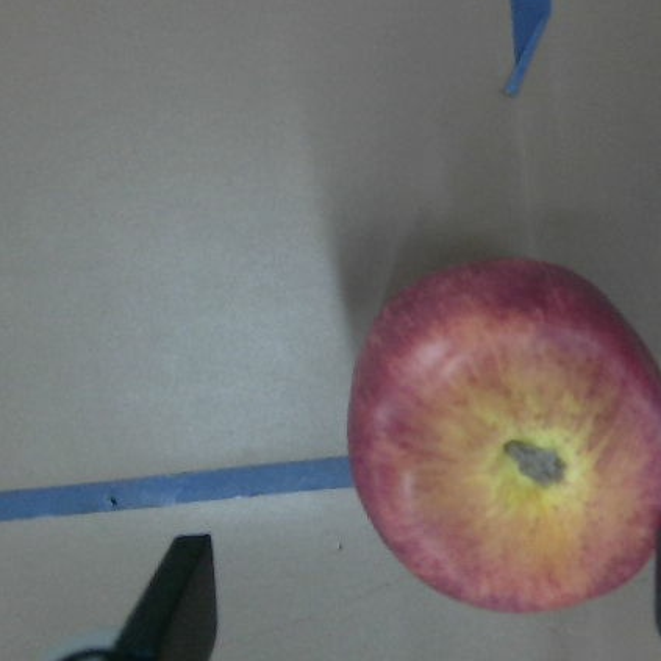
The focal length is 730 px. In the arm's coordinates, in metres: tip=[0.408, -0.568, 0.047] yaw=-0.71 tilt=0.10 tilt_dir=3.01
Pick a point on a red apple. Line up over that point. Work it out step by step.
Red apple: at (518, 449)
Spot straight below the gripper: (430, 547)
Gap right in the image: about 0.016 m
Gap up in the image: about 0.029 m
Image right, in the arm's axes = (cos(yaw), sin(yaw)) = (cos(-0.71), sin(-0.71)) = (0.758, -0.652)
Image up, in the arm's axes = (-sin(yaw), cos(yaw)) = (0.652, 0.758)
Move = gap right * image right + gap up * image up = 0.016 * (0.758, -0.652) + 0.029 * (0.652, 0.758) = (0.031, 0.012) m
Target = tip + move = (0.408, -0.568) + (0.031, 0.012) = (0.439, -0.556) m
Length of the move = sqrt(0.031^2 + 0.012^2) = 0.033 m
Lined up before the move (within 0.02 m)? 0.033 >= 0.02, so no
